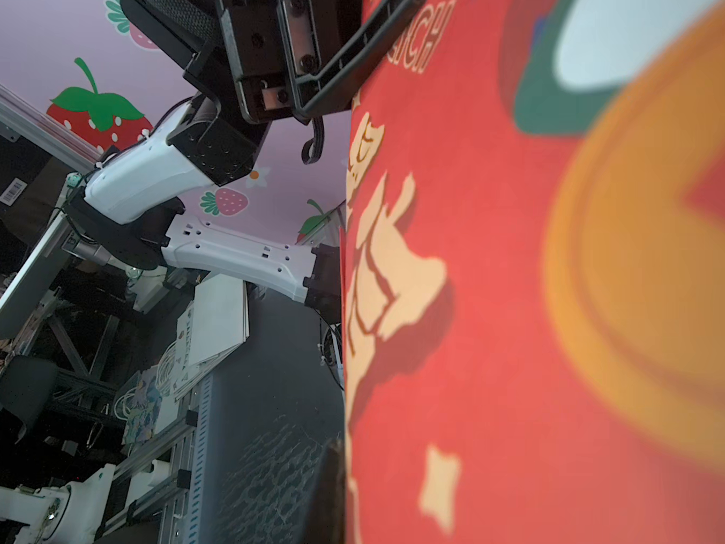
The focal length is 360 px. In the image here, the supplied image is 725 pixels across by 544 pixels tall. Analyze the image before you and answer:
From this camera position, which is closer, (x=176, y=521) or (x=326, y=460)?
(x=326, y=460)

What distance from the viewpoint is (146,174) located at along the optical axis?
342 millimetres

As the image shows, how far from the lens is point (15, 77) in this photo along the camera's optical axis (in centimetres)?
53.3

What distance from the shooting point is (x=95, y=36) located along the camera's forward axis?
52.4cm

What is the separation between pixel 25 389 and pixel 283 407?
7.096ft

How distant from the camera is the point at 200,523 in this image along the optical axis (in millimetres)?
616

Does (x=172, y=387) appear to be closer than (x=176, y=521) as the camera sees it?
No

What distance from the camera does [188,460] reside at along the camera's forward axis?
72.3 centimetres

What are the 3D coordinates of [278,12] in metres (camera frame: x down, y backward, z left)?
(-0.102, -0.146, 0.036)

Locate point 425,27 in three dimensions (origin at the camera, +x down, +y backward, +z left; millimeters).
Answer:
(-65, -101, -18)

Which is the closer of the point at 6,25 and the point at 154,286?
the point at 6,25

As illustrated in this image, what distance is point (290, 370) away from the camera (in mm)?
659

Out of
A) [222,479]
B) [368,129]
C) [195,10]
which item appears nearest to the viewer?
[368,129]

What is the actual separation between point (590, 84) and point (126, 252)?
1.574ft

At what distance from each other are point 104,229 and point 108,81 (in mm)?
329

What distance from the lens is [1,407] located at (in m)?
1.881

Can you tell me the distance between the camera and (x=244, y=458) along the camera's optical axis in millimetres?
625

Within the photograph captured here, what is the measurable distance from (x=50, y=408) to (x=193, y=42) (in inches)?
106.26

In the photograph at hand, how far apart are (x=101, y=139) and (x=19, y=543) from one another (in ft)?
2.455

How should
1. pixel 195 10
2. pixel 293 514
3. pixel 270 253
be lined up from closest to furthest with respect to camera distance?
pixel 195 10, pixel 270 253, pixel 293 514

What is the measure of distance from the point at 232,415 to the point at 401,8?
0.729 m

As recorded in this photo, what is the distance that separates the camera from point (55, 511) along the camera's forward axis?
0.742 m

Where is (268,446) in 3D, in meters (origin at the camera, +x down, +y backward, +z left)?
(0.268, -0.602, 0.158)
